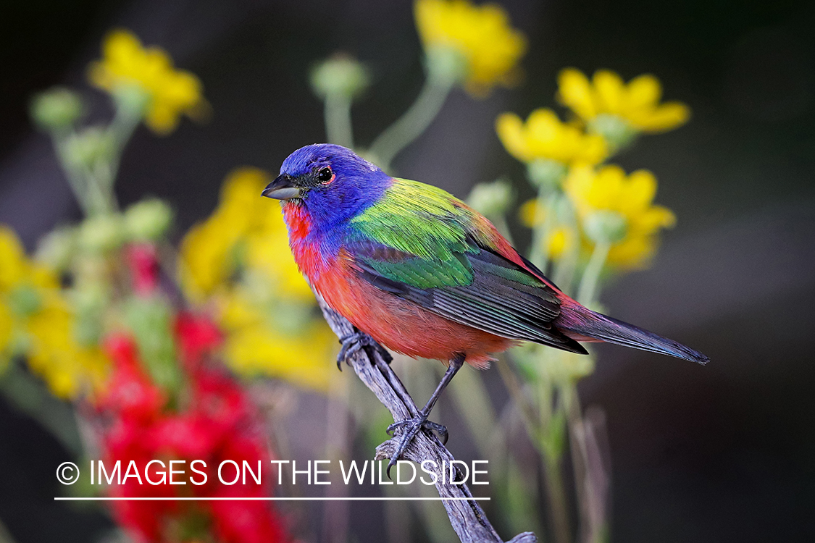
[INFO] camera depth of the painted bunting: 12.2 in.
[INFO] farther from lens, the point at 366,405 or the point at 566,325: The point at 366,405.
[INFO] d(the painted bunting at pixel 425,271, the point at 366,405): 5.4 in.
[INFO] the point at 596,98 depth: 13.7 in.
